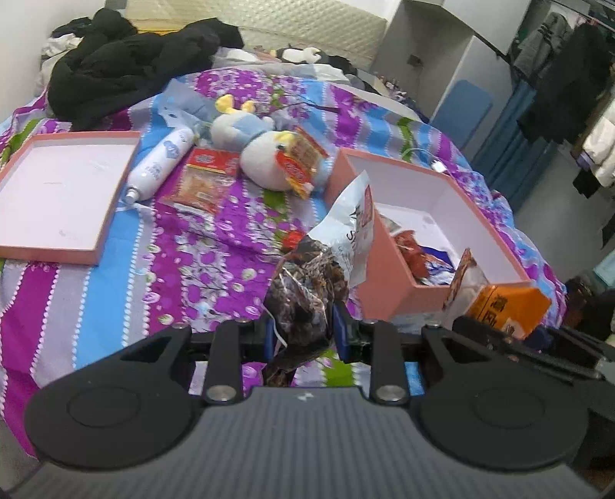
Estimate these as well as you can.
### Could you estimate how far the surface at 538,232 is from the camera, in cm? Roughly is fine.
189

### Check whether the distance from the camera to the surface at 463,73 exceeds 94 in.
No

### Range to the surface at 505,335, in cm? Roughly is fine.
13

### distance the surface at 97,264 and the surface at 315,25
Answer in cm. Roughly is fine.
201

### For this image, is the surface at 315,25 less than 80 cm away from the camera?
No

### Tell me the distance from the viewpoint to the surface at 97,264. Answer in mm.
324

